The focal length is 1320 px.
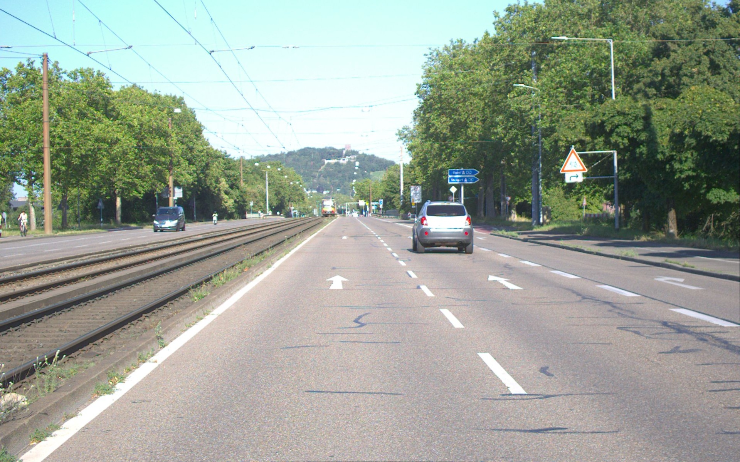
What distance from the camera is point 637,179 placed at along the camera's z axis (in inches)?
2246

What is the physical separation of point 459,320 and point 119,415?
8.53 m

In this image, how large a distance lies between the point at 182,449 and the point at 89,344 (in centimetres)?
693

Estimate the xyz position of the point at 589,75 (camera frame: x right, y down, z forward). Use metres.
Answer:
(12.63, -8.56, 75.22)

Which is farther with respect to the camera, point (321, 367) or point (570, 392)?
point (321, 367)

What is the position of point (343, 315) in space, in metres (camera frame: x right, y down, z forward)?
(-0.33, 1.23, 18.24)

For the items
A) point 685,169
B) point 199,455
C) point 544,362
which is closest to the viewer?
point 199,455

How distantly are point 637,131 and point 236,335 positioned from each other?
33.7m

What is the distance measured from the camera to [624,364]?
42.2 feet

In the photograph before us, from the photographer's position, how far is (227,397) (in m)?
10.6

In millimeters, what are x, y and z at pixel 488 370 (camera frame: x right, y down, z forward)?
(1130, 1344, 12344)

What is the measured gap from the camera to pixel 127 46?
112 feet

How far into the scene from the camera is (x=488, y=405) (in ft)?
33.6

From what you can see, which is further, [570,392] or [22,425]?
[570,392]

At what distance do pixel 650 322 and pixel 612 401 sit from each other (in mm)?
7253

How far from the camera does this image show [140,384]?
1133cm

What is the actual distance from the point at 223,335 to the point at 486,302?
6.54 m

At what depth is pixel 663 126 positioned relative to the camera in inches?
1845

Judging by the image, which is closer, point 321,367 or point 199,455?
point 199,455

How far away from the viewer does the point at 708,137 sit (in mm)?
37660

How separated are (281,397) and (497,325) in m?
6.88

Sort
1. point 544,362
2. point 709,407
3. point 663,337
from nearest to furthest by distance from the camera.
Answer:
point 709,407 → point 544,362 → point 663,337

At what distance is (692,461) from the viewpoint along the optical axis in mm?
7918
